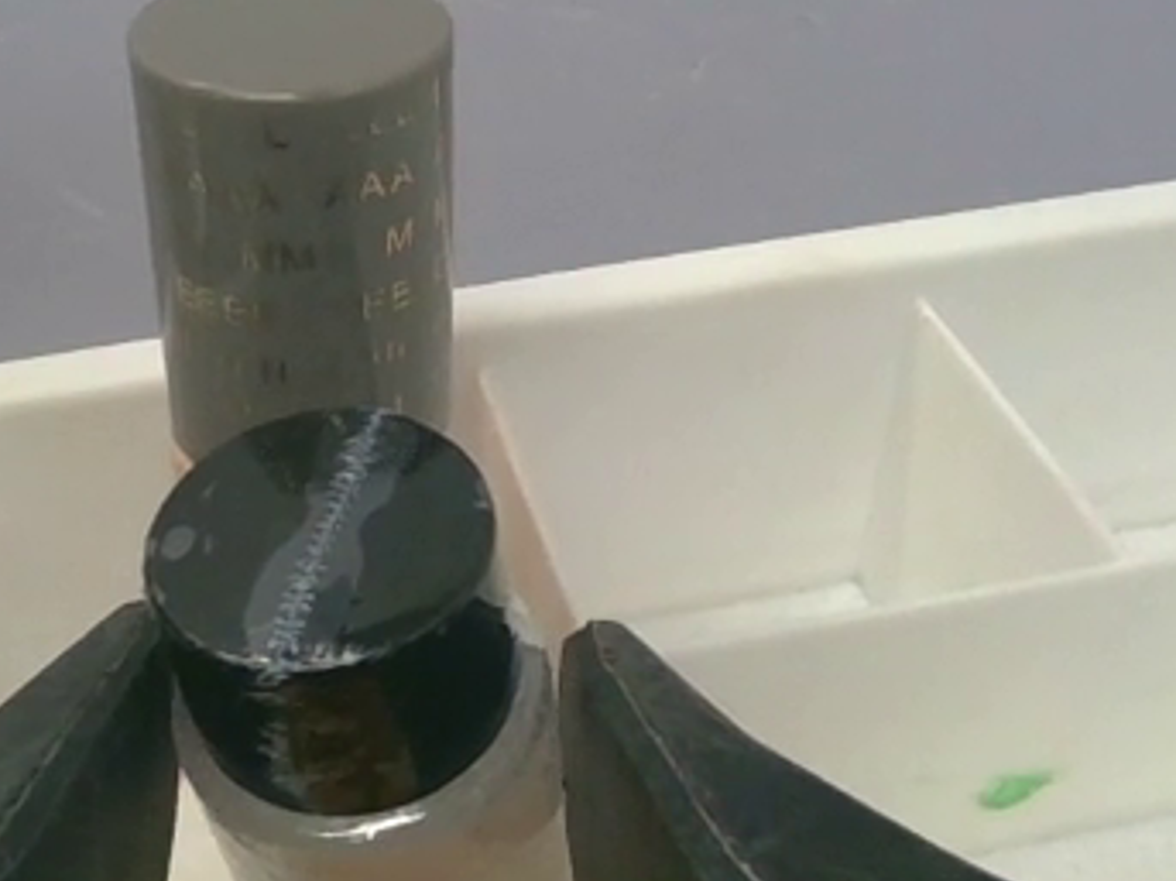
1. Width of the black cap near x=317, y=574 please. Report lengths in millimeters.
Maybe 25 mm.
